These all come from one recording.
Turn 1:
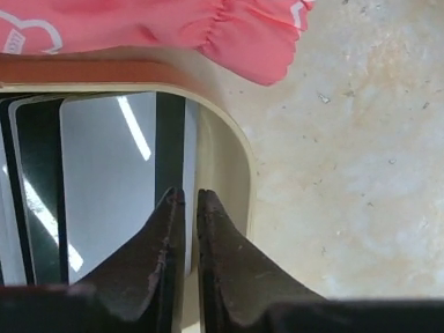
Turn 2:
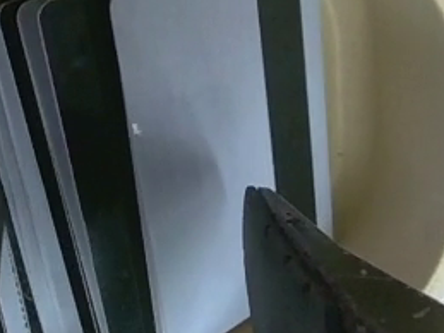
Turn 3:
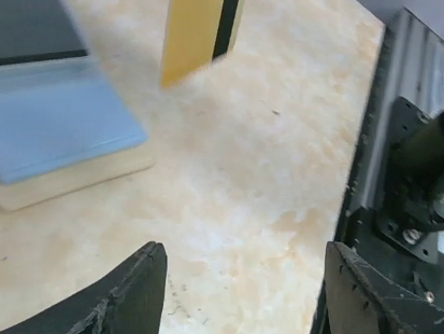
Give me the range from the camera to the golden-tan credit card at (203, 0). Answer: About 16.8 centimeters
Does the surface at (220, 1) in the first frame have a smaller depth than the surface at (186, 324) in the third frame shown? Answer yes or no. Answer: Yes
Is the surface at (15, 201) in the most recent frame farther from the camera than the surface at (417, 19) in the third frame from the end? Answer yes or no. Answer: Yes
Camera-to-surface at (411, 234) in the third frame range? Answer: About 39.0 centimeters
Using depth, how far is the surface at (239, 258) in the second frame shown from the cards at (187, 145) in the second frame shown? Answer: About 2.9 centimeters
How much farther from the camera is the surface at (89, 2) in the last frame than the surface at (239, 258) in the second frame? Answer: 20.8 centimeters
